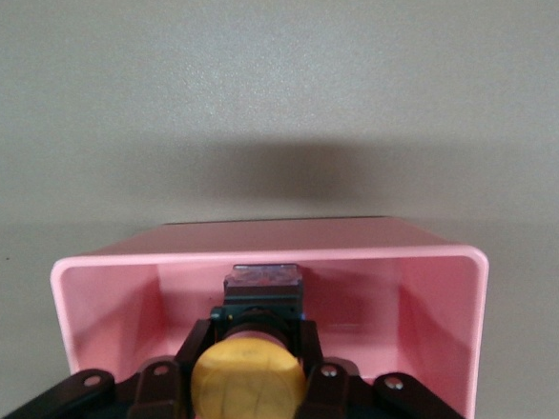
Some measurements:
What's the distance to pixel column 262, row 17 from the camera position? ~0.168 m
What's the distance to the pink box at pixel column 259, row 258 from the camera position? ~0.125 m
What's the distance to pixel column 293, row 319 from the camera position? ~0.151 m
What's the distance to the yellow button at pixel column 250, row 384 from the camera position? ~0.113 m
